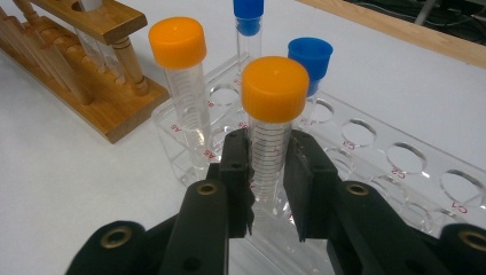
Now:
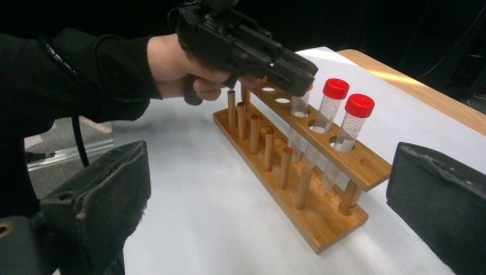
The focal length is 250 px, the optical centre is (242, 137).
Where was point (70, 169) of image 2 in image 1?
out of view
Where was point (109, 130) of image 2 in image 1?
out of view
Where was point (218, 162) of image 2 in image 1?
out of view
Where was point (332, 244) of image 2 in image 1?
[132, 129]
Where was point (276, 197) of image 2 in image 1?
[64, 102]
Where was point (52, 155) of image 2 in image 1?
out of view
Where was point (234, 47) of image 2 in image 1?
out of view
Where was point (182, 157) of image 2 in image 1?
out of view
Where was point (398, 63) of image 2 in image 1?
out of view
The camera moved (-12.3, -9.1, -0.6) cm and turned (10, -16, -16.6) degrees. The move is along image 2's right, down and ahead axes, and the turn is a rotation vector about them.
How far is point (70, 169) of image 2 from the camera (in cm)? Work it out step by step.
In image 1: out of view, so can't triangulate
Depth ≈ 117.2 cm
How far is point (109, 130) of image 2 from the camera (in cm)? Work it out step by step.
In image 1: out of view, so can't triangulate
Depth ≈ 137.3 cm
